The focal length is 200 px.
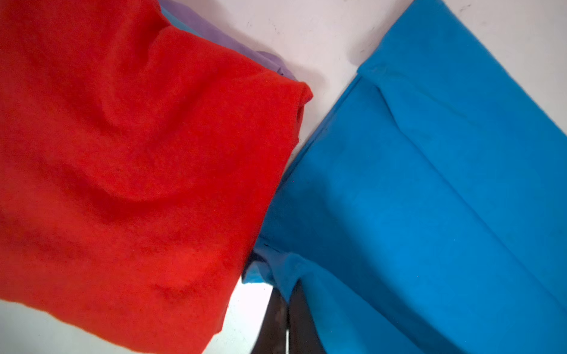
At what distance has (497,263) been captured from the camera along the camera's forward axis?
0.629 ft

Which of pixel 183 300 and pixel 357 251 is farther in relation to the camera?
pixel 357 251

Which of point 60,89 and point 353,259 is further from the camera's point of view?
point 353,259

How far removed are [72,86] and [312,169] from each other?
6.30 inches

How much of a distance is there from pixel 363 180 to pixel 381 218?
0.037 metres

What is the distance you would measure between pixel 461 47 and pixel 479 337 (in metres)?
0.257

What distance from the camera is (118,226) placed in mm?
115

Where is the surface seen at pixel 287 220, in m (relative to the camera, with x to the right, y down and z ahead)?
(0.004, 0.037, 0.184)

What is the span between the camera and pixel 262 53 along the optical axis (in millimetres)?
171

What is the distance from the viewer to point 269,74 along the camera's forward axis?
0.134 m

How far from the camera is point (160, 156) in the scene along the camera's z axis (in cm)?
11.6

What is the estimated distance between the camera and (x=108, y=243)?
11.4 centimetres

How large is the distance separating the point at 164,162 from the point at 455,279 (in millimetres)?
262

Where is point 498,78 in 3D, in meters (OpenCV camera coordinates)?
(0.200, -0.086, 0.184)

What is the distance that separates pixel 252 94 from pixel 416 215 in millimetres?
174

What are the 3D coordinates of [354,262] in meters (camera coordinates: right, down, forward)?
(0.066, 0.074, 0.187)

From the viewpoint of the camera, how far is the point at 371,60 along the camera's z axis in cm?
16.9

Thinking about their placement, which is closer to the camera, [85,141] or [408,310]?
[85,141]

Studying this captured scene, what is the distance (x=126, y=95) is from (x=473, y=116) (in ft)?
0.887

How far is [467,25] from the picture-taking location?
18.2cm

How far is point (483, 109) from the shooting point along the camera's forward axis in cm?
18.4
